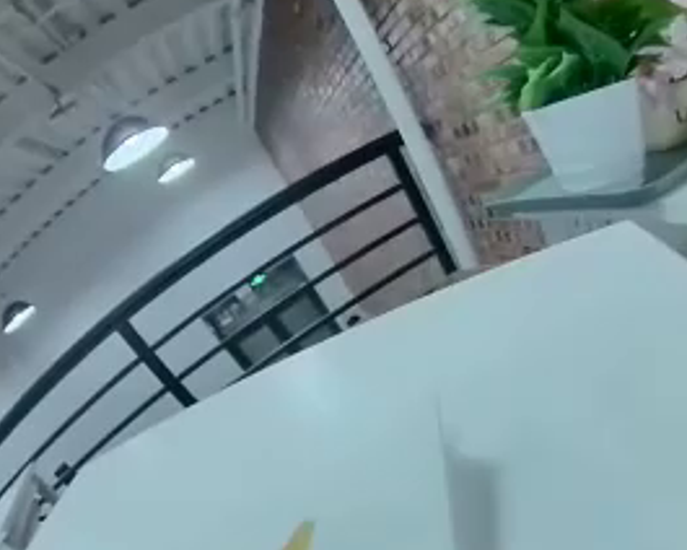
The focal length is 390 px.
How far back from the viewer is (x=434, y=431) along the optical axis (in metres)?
0.163

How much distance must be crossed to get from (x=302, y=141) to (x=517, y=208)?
3968mm

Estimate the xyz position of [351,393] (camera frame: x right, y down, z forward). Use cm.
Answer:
(0.3, 7.4, 24.5)

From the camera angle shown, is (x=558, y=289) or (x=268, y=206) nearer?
(x=558, y=289)

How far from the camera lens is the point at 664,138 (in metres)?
0.371

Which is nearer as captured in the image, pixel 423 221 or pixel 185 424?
pixel 185 424

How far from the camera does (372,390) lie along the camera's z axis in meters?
0.233

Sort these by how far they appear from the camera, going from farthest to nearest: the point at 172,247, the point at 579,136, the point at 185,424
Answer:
the point at 172,247, the point at 185,424, the point at 579,136

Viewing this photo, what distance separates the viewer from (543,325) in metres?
0.190

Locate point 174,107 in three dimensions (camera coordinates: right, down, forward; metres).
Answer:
(-2.074, -2.075, 4.962)

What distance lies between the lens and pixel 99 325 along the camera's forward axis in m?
1.647

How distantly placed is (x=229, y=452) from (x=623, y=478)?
26.3 centimetres

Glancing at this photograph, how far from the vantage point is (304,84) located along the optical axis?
3.042 meters

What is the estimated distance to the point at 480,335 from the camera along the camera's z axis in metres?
0.218

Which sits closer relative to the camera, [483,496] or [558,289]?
[483,496]

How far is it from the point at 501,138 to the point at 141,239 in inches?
231.88

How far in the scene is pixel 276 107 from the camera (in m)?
4.322

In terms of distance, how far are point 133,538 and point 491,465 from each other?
0.917 feet

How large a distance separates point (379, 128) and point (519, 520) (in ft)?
7.753

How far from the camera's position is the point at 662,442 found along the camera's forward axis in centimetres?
8.8

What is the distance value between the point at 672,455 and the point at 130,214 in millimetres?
6803

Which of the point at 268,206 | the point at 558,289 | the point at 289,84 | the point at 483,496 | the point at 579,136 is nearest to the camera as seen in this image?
the point at 483,496

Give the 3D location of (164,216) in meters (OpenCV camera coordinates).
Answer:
(-2.662, -0.939, 6.141)
